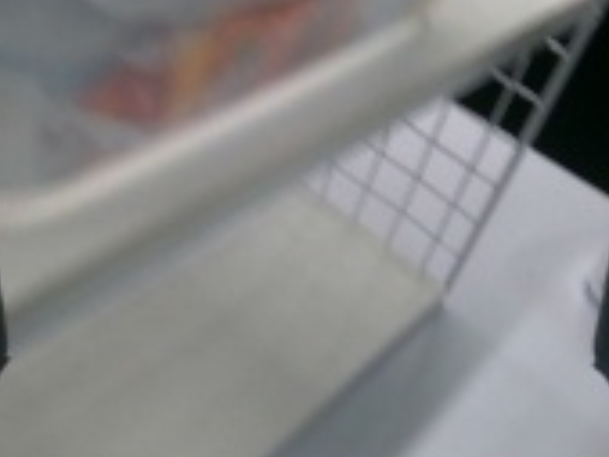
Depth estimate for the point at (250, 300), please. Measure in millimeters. Depth: 404 millimeters.
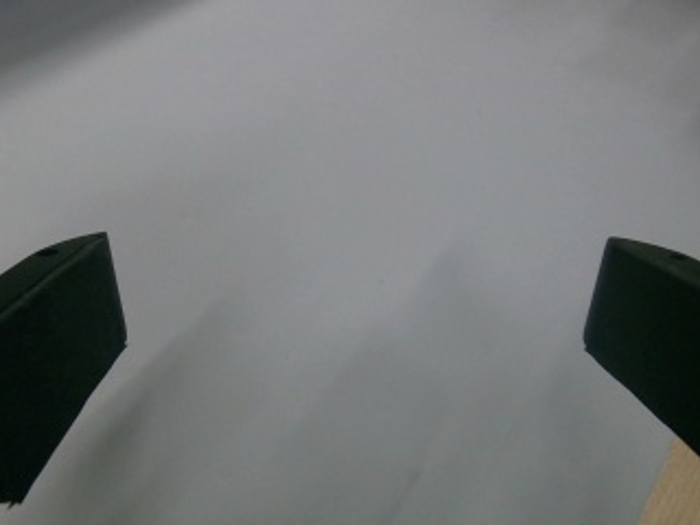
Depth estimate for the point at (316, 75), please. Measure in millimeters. Depth: 170 millimeters.
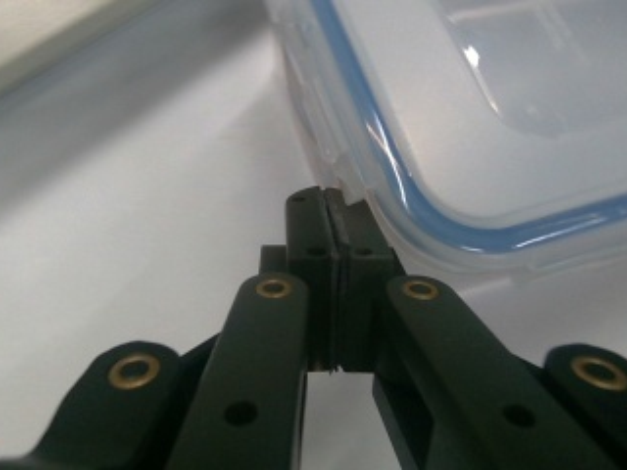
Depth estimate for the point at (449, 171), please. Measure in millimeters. Depth: 157 millimeters.
